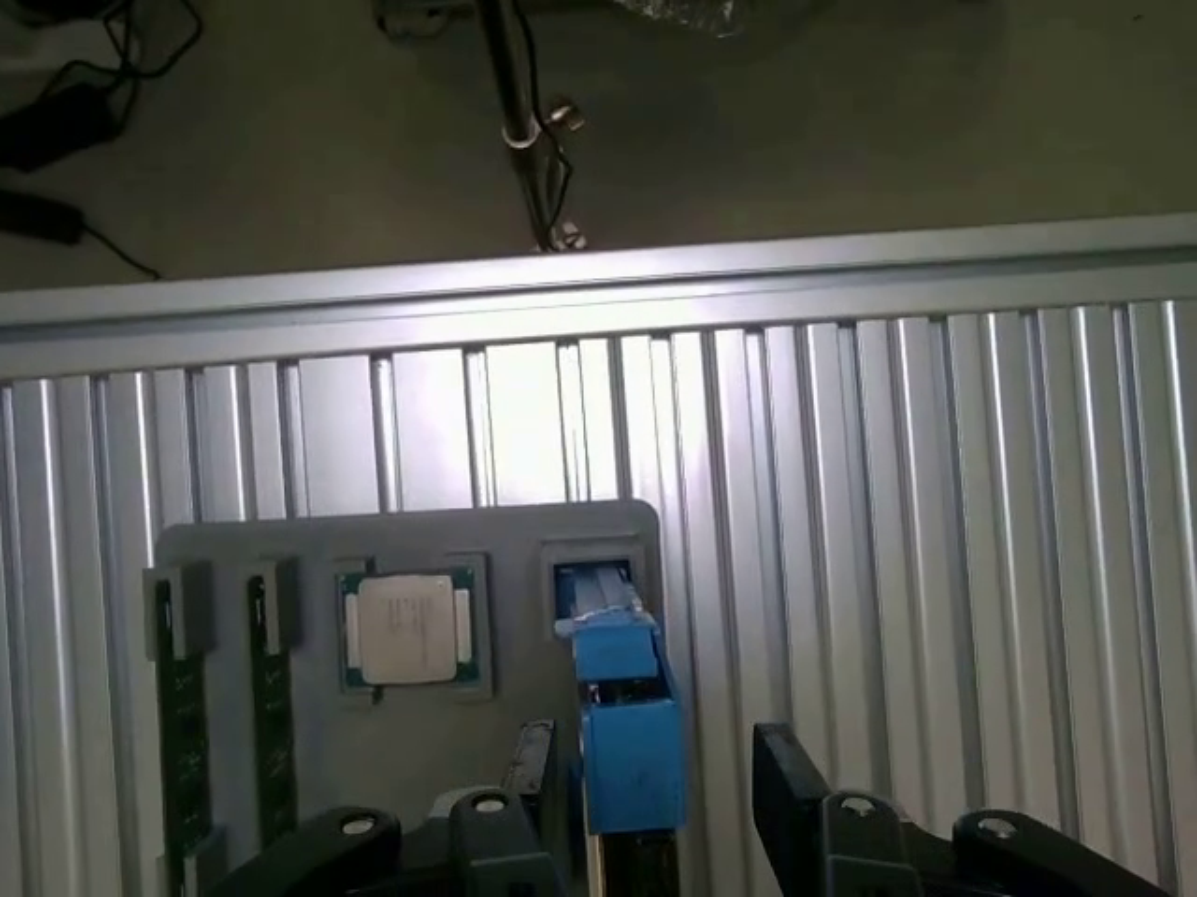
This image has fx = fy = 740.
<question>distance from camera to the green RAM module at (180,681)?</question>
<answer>That's 10.9 inches.</answer>
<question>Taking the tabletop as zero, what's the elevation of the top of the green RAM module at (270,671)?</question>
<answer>Its top is 1.2 inches up.</answer>
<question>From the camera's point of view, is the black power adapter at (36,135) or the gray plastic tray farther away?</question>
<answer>The black power adapter sits farther back.</answer>
